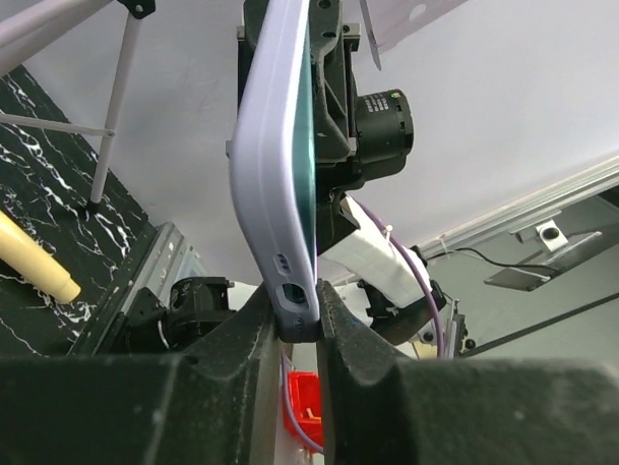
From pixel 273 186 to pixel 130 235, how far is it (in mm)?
616

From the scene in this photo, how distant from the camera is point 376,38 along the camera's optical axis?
0.421 metres

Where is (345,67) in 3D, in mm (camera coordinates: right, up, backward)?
(23, 106, -258)

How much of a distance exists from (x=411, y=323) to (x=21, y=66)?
653mm

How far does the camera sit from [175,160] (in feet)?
2.237

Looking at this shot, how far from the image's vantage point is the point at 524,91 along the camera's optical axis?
0.667 metres

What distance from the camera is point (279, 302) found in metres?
0.102

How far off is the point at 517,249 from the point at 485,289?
256.9 cm

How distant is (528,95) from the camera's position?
67.1 centimetres

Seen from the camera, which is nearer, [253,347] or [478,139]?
[253,347]

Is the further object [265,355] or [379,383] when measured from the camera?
[265,355]

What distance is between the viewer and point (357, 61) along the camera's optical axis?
61.9 cm

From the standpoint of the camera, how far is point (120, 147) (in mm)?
656

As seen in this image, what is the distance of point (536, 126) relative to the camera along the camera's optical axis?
2.310 feet

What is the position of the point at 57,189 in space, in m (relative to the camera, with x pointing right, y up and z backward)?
(-0.334, 0.056, -0.518)

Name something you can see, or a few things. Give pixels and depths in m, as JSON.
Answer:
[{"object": "case", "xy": [273, 143], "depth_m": 0.075}]

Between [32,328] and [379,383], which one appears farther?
[32,328]

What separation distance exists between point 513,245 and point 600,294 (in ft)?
8.310
